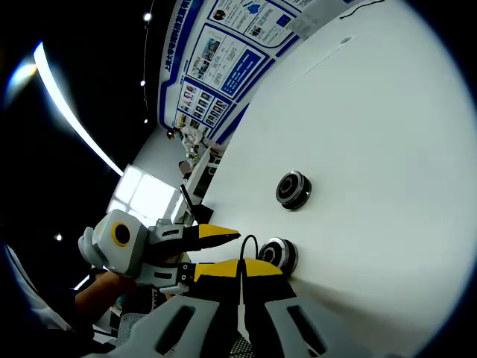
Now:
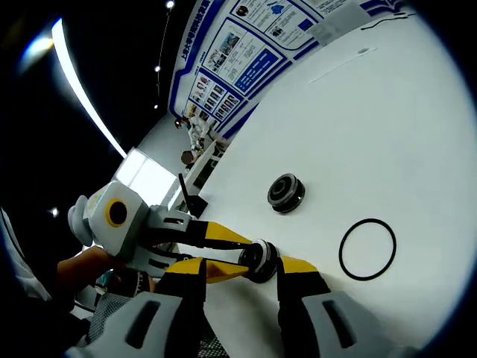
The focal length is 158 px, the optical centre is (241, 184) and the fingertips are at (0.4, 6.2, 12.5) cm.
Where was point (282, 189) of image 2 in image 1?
[290, 186]
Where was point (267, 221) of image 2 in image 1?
[279, 219]
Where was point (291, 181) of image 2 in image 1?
[298, 178]
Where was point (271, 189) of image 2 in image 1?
[279, 187]
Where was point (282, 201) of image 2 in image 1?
[291, 198]
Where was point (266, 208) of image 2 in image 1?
[276, 207]
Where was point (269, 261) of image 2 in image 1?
[289, 258]
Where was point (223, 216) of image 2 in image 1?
[231, 221]
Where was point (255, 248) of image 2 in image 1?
[273, 247]
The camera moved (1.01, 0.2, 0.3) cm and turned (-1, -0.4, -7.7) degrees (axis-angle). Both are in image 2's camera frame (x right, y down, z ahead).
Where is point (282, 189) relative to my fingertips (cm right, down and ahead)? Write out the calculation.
In image 1: (290, 186)
Lens distortion: small
Without the rotation = (290, 186) rotated by (1, 0.4, 7.7) degrees = (291, 190)
Shift in x = 291 - 282 = 9 px, too small to triangulate
Estimated depth: about 16.2 cm
Right of the camera = (x - centre x) * depth / focal length = (282 - 241) * 16.2 / 158 = 4.2 cm
Down from the camera = (y - centre y) * depth / focal length = (189 - 184) * 16.2 / 158 = 0.5 cm
Offset = (right, down, depth) - fingertips = (4.2, 0.5, 16.2) - (0.4, 6.2, 12.5) = (3.8, -5.7, 3.7) cm
Between the fingers? no
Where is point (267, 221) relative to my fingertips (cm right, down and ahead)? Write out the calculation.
In image 1: (279, 219)
Lens distortion: small
Without the rotation = (279, 219) rotated by (1, 0.4, 7.7) degrees = (275, 221)
Shift in x = 275 - 267 = 8 px, too small to triangulate
Estimated depth: about 18.6 cm
Right of the camera = (x - centre x) * depth / focal length = (267 - 241) * 18.6 / 158 = 3.1 cm
Down from the camera = (y - centre y) * depth / focal length = (221 - 184) * 18.6 / 158 = 4.4 cm
Offset = (right, down, depth) - fingertips = (3.1, 4.4, 18.6) - (0.4, 6.2, 12.5) = (2.7, -1.8, 6.1) cm
Between the fingers? no
